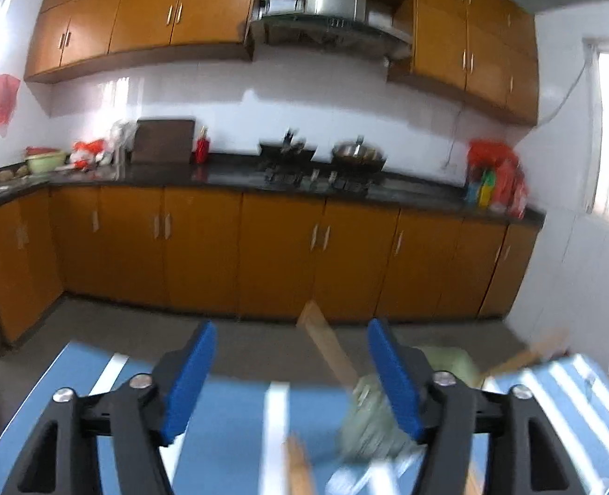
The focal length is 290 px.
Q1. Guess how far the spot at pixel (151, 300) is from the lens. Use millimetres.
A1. I'd say 1419 millimetres.

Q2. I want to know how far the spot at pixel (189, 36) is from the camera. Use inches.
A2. 43.8 inches from the camera.

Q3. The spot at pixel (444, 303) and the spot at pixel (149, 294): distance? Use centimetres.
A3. Straight line: 174.2 centimetres.

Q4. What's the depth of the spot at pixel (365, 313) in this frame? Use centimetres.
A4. The camera is 158.3 centimetres from the spot at pixel (365, 313).

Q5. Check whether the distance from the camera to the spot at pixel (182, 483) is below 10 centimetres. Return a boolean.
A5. False

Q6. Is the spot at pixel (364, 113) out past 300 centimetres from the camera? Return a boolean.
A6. False

